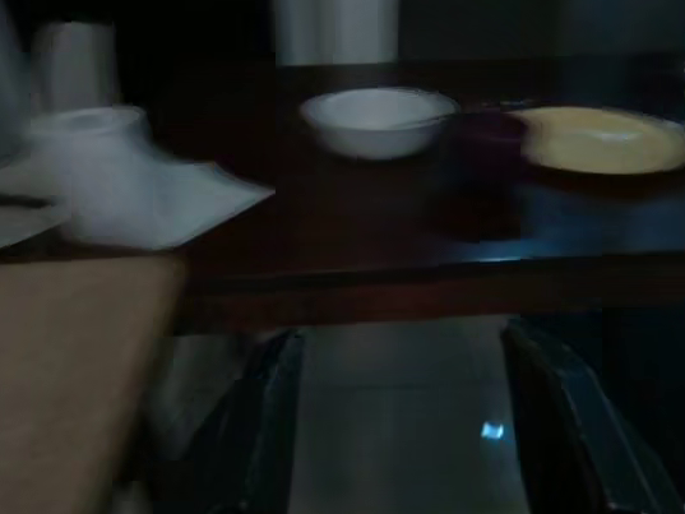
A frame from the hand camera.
Point (565,431) — depth? A rough figure will do. Use a full sentence. Measured from the camera, point (565,431) is 0.07 m away.
Under 0.6 m from the camera, point (445,263)? True or false? True.
Depth comparison between point (81,296) and point (346,114): which is farther? Use a full sentence. Of point (81,296) and point (346,114), the one with the larger depth is point (346,114).
Is the camera closer to point (369,291) than to point (138,397)? True or false? False.
How far off is point (129,323) from whoever took this picture? A rough figure will do. Use a full sentence. The distance between the lens and point (129,323) is 0.34 m.
how far apart point (346,114) and point (138,397)
A rough figure will do. Use a full sentence. As the crow flies, point (346,114) to point (138,397) is 0.47 m.
